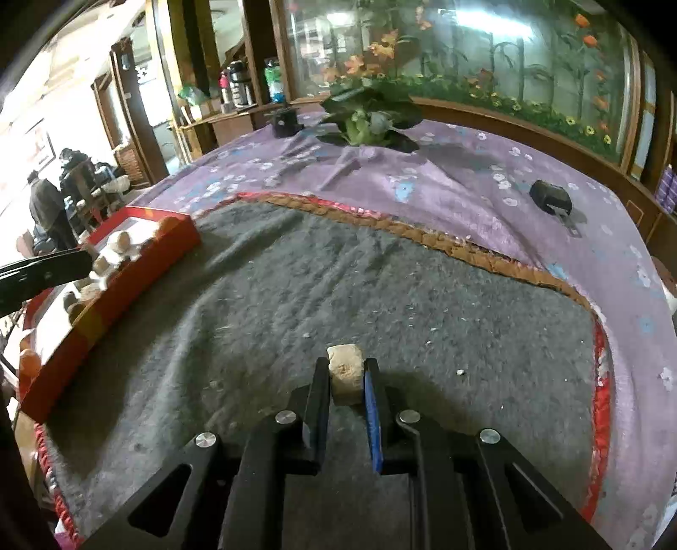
Of the spot at [319, 149] and the grey felt mat at [296, 296], the more remote from the camera is the spot at [319, 149].
The camera's distance to the spot at [228, 428] comes out to 11.6 cm.
The spot at [550, 181] is at a depth of 28.5 cm.
The z-distance from the camera to the spot at [544, 342] is 12.6 cm.
The spot at [237, 378] lies at a distance from the grey felt mat at [296, 296] of about 6.6 cm.
The 3D distance between the spot at [183, 206] and the spot at [550, 181] comes to 56.5 cm.
